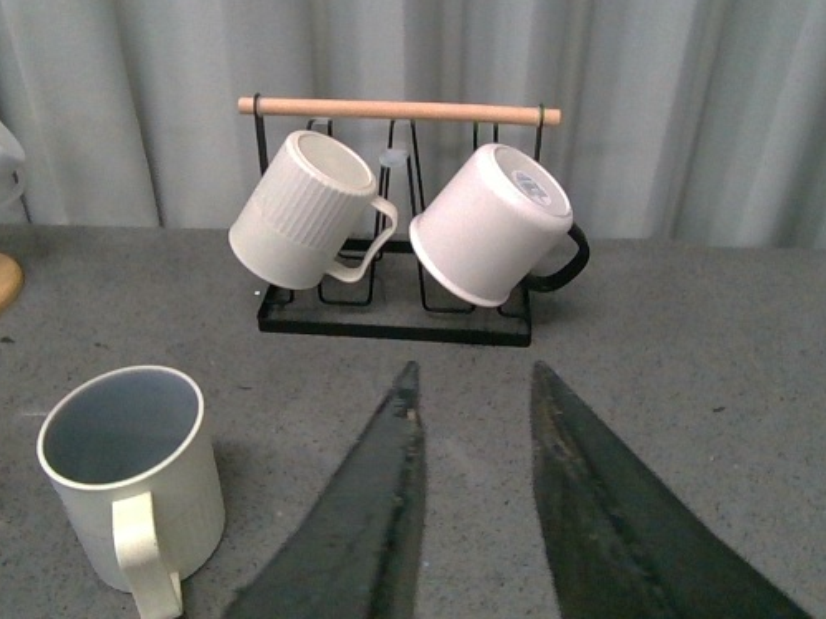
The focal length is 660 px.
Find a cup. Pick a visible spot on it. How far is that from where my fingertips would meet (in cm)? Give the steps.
Where the fingertips would meet: pixel (458, 377), depth ~ 10.0 cm
Cup: pixel (124, 446), depth ~ 37.6 cm
Ahead = object depth - fingertip depth = 37.6 - 10.0 = 27.6 cm
Right of the fingertips ~ -16.9 cm
Down from the fingertips ~ 10.2 cm
Distance = sqrt(ahead**2 + right**2 + down**2) = sqrt(27.6**2 + (-16.9)**2 + 10.2**2) = 33.9 cm
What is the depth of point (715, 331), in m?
0.555
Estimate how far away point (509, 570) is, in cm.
37.0
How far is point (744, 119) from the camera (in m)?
0.644
